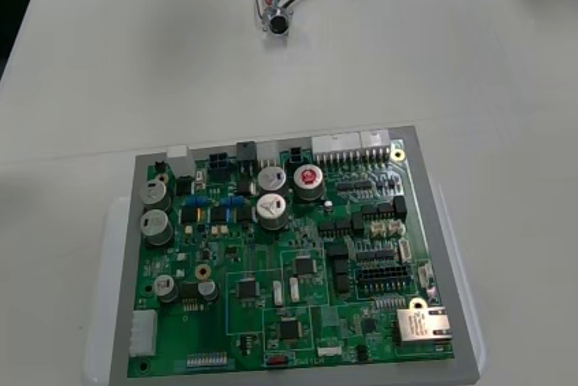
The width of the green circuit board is 169 mm.
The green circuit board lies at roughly 301 mm from the camera.
